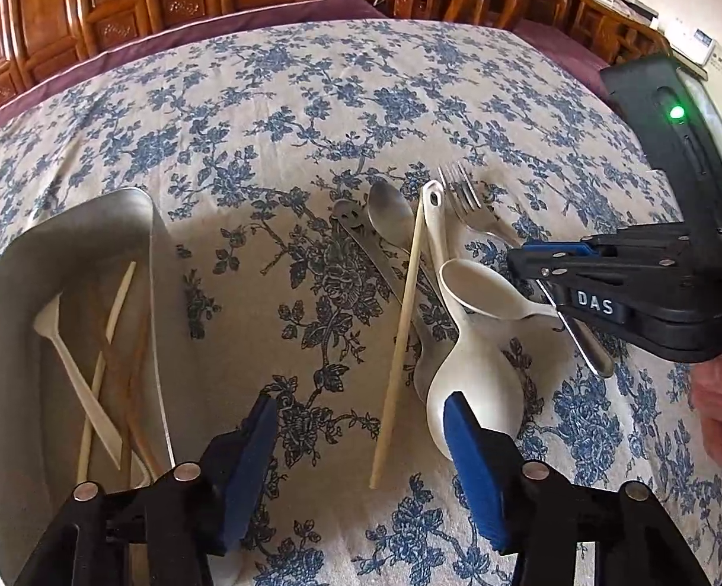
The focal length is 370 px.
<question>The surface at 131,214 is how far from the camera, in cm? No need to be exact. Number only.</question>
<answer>17</answer>
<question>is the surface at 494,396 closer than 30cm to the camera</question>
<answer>Yes.</answer>
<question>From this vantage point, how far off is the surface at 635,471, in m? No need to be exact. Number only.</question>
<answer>0.15</answer>
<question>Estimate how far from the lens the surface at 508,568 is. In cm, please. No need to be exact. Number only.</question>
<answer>13</answer>
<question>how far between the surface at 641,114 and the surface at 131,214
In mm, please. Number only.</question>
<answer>239</answer>
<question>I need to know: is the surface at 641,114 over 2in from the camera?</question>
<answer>Yes.</answer>
